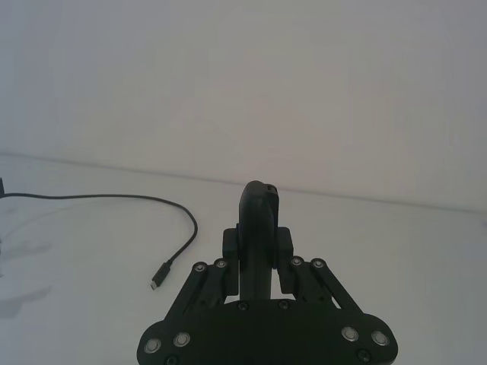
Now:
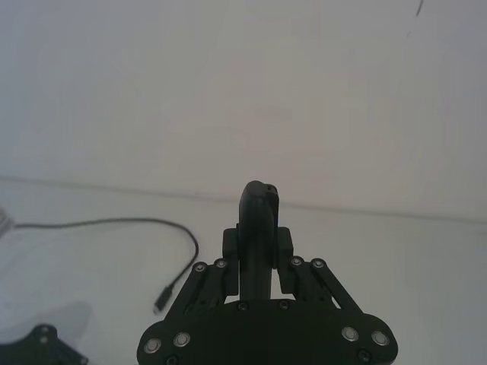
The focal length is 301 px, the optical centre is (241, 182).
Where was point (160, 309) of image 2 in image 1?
[158, 284]
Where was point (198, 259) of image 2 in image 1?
[196, 238]
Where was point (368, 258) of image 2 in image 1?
[367, 245]
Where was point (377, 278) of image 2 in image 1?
[375, 265]
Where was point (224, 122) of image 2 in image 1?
[229, 103]
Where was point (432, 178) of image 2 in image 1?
[435, 169]
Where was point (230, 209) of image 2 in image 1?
[231, 191]
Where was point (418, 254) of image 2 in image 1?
[416, 243]
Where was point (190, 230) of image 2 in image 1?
[189, 209]
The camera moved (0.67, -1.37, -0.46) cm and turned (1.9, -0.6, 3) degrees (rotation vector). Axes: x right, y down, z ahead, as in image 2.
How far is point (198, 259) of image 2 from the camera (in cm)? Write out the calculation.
In image 1: (196, 238)
Lens distortion: small
Corrected for the turn = (196, 238) rotated by (-1.9, 0.6, -3) degrees = (202, 251)
Parallax in y = 251 − 259 = -8 px, too small to triangulate
Estimated depth ≈ 40.6 cm
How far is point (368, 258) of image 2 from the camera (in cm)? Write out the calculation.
In image 1: (367, 245)
Lens distortion: small
Corrected for the turn = (367, 245) rotated by (-1.9, 0.6, -3) degrees = (375, 249)
Parallax in y = 249 − 258 = -9 px, too small to triangulate
Estimated depth ≈ 39.2 cm
